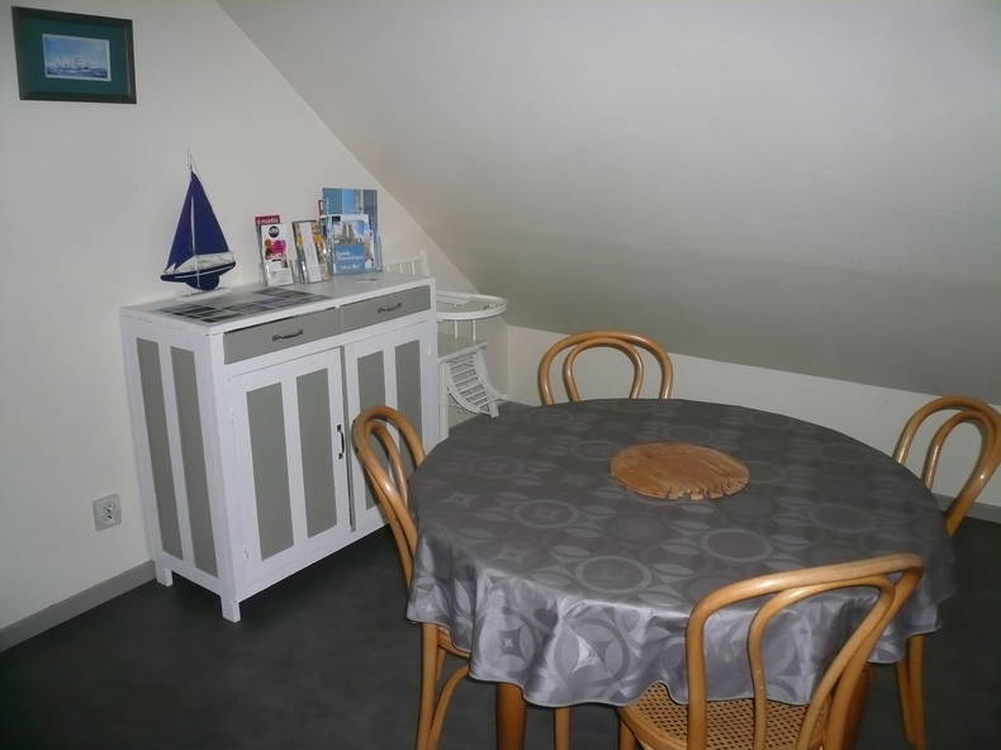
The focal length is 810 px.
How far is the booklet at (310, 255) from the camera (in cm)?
286.9
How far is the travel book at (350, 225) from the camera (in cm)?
304.8
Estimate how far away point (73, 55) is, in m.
2.160
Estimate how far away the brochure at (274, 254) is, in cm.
280.4
